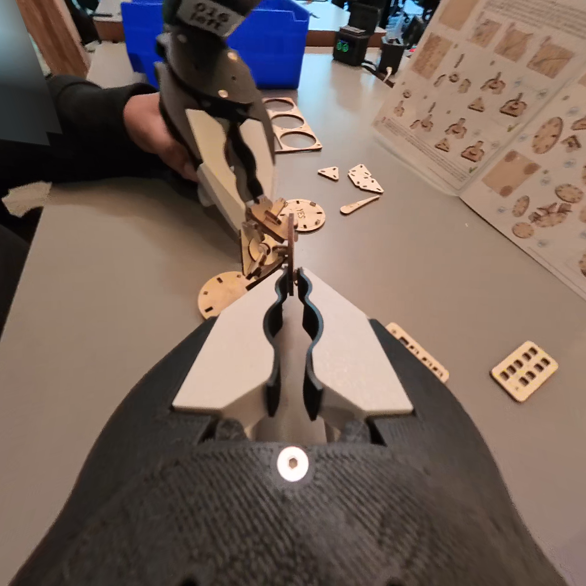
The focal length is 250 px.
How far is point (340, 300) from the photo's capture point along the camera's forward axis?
104 mm

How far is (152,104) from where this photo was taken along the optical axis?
22.4cm

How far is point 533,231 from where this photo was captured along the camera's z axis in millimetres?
256

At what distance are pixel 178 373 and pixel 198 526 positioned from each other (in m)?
0.039

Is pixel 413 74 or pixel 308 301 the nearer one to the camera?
pixel 308 301

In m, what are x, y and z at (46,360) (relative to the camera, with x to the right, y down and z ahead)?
(-0.166, 0.046, 0.169)

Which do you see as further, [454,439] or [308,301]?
[308,301]

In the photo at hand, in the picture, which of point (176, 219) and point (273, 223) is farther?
point (176, 219)

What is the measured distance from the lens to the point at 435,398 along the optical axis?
0.217 feet

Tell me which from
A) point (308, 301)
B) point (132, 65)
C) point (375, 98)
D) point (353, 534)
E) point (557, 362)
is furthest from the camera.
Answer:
point (375, 98)

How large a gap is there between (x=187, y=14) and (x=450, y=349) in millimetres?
313

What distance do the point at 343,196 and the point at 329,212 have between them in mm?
39

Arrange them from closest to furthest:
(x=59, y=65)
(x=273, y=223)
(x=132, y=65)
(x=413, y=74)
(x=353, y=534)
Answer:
1. (x=353, y=534)
2. (x=273, y=223)
3. (x=413, y=74)
4. (x=132, y=65)
5. (x=59, y=65)

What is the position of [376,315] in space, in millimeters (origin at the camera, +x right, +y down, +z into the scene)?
(70, 19, 207)

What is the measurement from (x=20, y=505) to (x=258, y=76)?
0.600 m

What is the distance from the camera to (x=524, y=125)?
10.02 inches

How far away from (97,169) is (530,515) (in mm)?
454

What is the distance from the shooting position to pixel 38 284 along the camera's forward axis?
7.95 inches

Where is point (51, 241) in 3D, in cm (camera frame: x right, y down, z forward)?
(-22.0, -4.7, 22.8)

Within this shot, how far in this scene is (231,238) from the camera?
246mm

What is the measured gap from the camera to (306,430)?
0.513ft

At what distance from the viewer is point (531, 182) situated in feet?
0.835

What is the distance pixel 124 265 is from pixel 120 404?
0.192m
